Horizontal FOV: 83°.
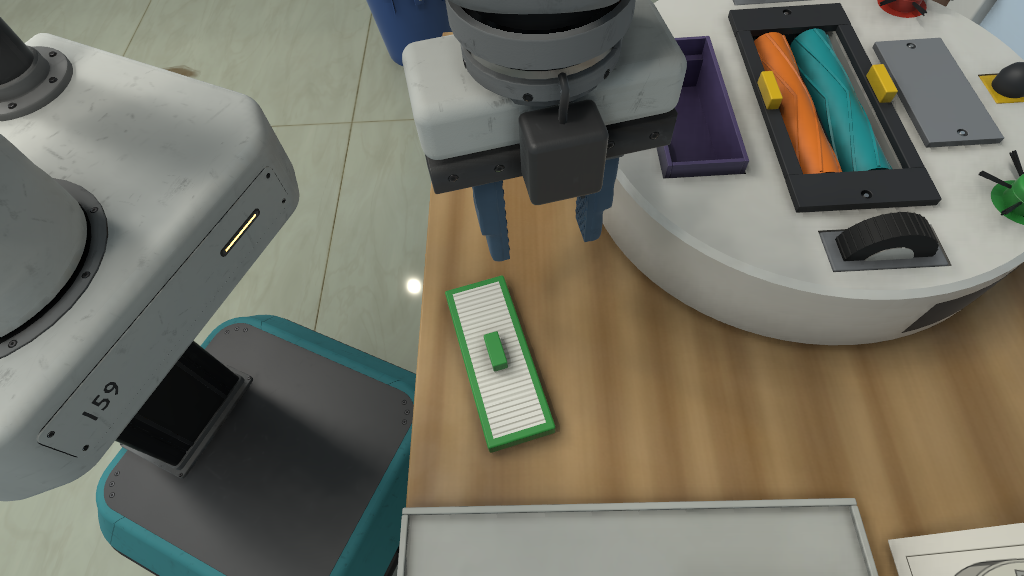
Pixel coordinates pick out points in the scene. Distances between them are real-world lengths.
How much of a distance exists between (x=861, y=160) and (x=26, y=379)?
55.1cm

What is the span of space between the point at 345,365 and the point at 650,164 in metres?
0.735

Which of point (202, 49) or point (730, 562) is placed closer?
point (730, 562)

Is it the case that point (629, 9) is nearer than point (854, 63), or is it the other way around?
point (629, 9)

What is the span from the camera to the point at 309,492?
0.875 meters

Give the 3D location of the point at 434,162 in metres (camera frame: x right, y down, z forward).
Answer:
(-0.033, -0.053, 0.243)

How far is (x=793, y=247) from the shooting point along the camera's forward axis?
0.346 meters

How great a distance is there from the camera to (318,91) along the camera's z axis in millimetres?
1735

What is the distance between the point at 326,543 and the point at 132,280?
57.8 cm

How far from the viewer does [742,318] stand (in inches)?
15.05

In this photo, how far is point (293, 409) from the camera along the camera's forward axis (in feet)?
3.096

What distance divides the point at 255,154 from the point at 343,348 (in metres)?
0.633

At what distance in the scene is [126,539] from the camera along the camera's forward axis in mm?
882

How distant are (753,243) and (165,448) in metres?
0.869

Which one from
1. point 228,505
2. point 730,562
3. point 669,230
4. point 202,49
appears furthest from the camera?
point 202,49

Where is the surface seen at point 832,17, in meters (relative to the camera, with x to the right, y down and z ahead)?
(0.246, -0.207, 0.442)

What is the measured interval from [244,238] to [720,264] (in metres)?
0.371

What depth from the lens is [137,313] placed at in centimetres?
40.6

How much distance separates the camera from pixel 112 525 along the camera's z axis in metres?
0.880

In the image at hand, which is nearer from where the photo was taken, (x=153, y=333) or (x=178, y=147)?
(x=153, y=333)

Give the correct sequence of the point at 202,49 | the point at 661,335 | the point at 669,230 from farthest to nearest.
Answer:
the point at 202,49, the point at 661,335, the point at 669,230

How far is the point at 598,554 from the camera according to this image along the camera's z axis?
0.326m

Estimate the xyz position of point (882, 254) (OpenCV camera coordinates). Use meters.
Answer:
(0.214, -0.019, 0.333)
